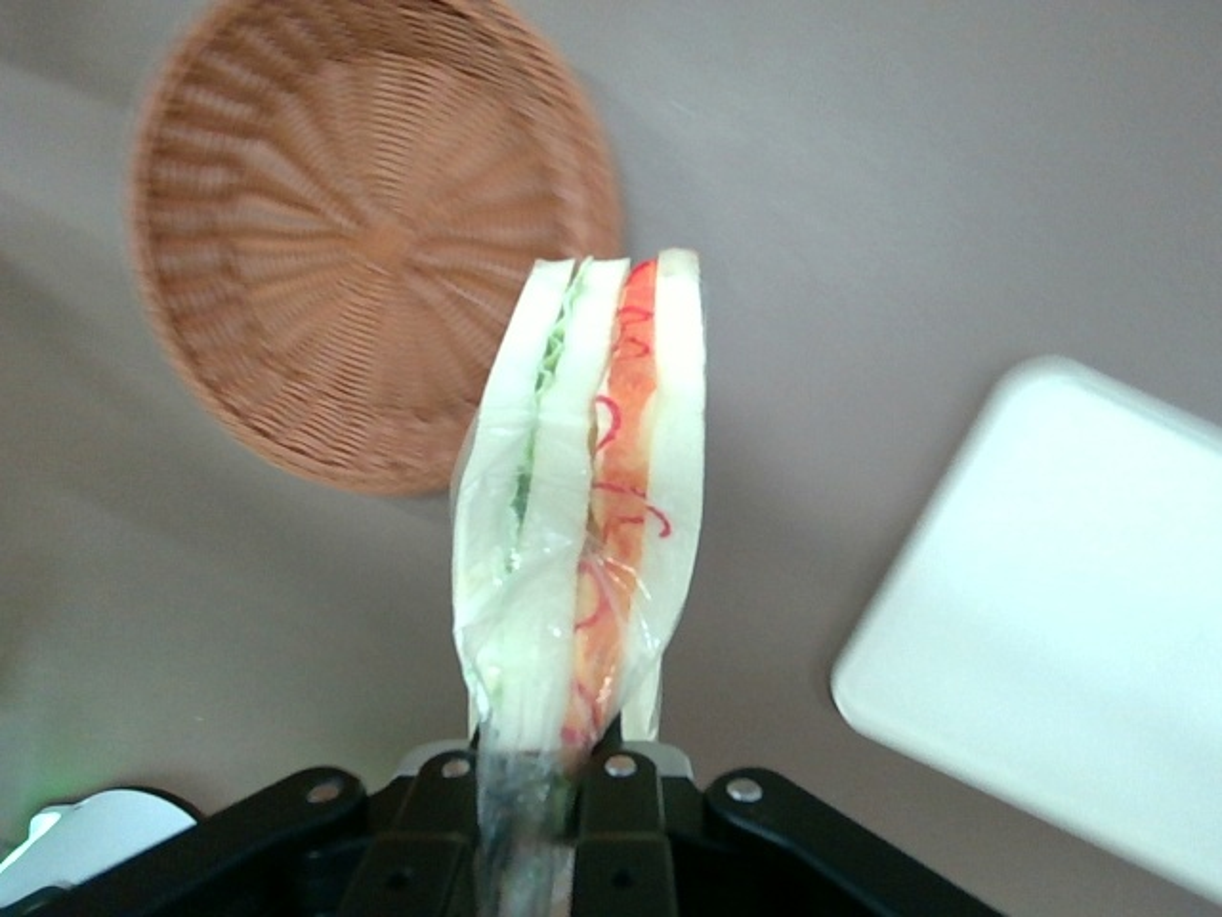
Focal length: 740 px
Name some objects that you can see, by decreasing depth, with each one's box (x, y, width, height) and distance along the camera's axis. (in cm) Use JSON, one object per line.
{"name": "white cutting board", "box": [832, 359, 390, 543], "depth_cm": 47.5}
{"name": "brown wicker basket", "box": [132, 0, 489, 493], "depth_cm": 45.4}

